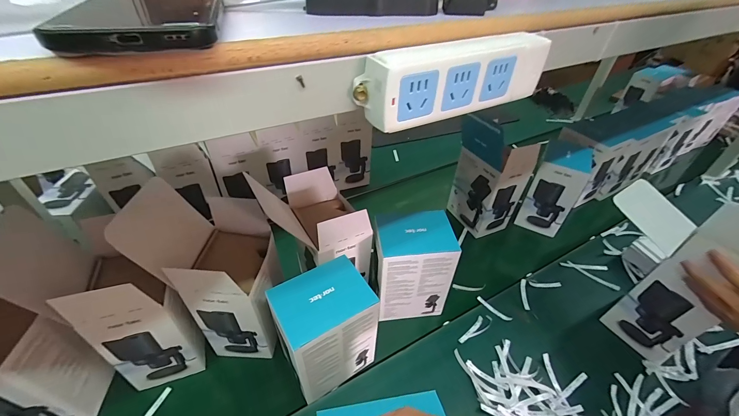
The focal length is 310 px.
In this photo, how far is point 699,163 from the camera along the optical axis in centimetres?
134.1

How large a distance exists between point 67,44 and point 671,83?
1.924m

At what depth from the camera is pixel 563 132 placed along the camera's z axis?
96.6cm

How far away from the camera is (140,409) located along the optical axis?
580mm

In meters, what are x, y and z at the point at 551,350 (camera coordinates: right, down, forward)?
(0.400, 0.312, 0.681)

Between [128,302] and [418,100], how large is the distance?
19.49 inches

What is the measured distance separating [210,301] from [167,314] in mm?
63

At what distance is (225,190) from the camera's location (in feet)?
2.674

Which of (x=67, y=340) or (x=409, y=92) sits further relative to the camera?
(x=67, y=340)

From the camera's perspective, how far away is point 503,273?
3.450ft

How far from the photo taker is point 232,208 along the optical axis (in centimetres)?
60.0

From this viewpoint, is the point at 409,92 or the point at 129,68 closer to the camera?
the point at 129,68

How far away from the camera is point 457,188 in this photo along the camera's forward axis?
3.092 feet

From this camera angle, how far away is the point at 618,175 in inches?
40.48

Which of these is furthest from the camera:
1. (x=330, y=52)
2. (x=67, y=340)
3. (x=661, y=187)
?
(x=661, y=187)

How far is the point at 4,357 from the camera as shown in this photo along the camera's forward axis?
1.326ft

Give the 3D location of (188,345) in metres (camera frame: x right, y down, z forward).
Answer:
(-0.332, 0.252, 0.570)

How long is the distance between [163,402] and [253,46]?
0.693 meters

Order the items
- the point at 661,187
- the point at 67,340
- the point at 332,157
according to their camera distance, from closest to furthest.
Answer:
the point at 67,340 → the point at 332,157 → the point at 661,187

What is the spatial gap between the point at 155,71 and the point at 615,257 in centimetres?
108.5

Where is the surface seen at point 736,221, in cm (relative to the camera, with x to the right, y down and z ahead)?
(69.4, 2.6, 58.7)

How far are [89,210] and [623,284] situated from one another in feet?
4.451

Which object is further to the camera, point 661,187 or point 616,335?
point 661,187
